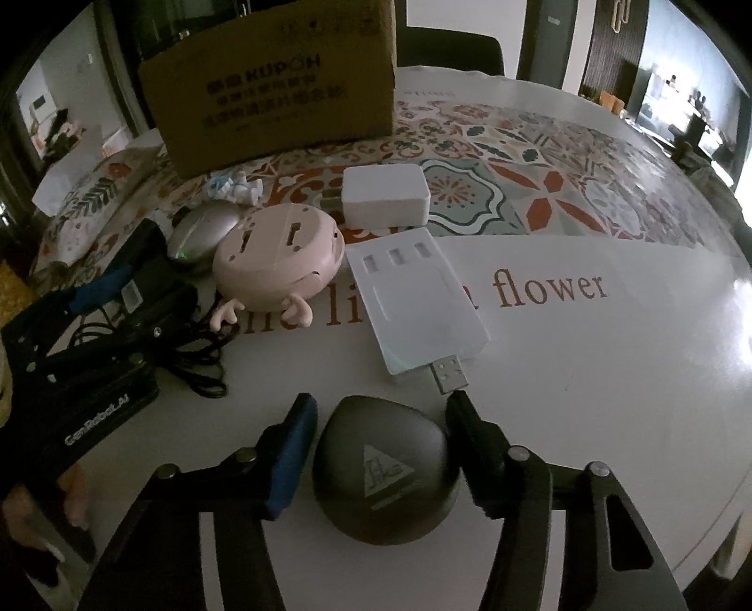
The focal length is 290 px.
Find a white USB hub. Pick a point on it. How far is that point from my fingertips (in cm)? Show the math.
Where the fingertips would meet: pixel (383, 403), depth ≈ 12.9 cm
White USB hub: pixel (414, 301), depth ≈ 13.1 cm
Forward = object depth - fingertip depth = 13.1 - 12.9 = 0.2 cm
Right of the fingertips ≈ 1.4 cm
Down from the fingertips ≈ -4.7 cm
Distance = √(forward² + right² + down²) = √(0.2² + 1.4² + (-4.7)²) = 4.9 cm
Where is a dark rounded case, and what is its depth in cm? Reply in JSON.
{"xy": [383, 475], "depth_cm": 8.1}
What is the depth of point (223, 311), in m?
0.12
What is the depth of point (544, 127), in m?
0.29
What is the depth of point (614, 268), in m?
0.16
